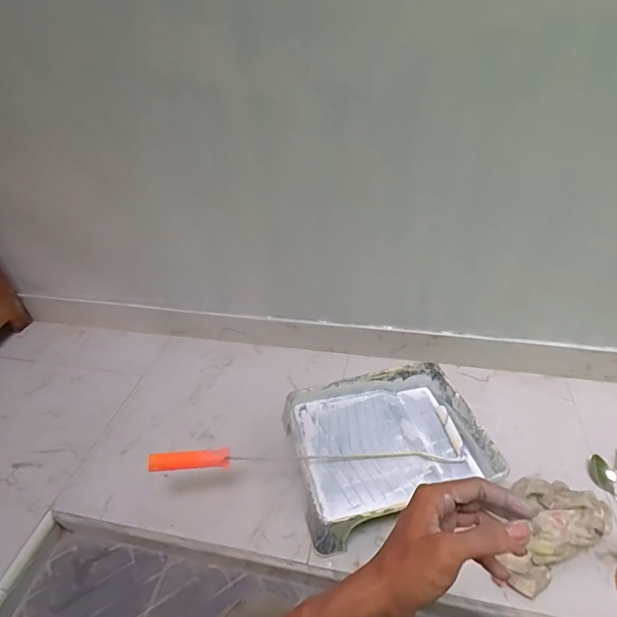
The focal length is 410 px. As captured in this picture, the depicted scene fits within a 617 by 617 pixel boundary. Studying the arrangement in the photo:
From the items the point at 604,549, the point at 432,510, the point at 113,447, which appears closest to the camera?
the point at 432,510

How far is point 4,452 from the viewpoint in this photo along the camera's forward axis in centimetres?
85.9

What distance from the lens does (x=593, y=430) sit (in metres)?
0.823

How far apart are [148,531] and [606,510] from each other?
762 millimetres

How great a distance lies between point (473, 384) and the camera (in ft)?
2.941

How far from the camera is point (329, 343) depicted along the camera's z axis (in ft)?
3.412

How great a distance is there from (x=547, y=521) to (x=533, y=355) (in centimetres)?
40.1

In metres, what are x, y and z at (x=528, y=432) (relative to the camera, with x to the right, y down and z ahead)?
(0.443, 0.250, 0.820)

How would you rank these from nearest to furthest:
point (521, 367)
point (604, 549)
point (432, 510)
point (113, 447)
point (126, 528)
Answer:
point (432, 510), point (604, 549), point (126, 528), point (113, 447), point (521, 367)

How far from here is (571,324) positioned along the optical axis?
91.8cm

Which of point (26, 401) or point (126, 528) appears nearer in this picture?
point (126, 528)

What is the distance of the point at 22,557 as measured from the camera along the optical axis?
27.86 inches

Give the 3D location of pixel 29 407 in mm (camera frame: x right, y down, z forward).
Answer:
(-662, 235, 967)

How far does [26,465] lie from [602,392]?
122.7 centimetres

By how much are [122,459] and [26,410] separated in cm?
32.0

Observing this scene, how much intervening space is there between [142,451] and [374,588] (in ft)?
2.210

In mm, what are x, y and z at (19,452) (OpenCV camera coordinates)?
(-602, 299, 851)

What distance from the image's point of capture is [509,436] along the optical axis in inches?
31.98

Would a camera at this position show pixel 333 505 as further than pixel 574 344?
No

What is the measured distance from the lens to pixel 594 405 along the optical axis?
86.7 cm

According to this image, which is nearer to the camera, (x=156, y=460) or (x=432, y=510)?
(x=432, y=510)

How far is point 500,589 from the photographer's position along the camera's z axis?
0.622 m

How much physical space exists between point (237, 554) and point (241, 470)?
14.0 centimetres
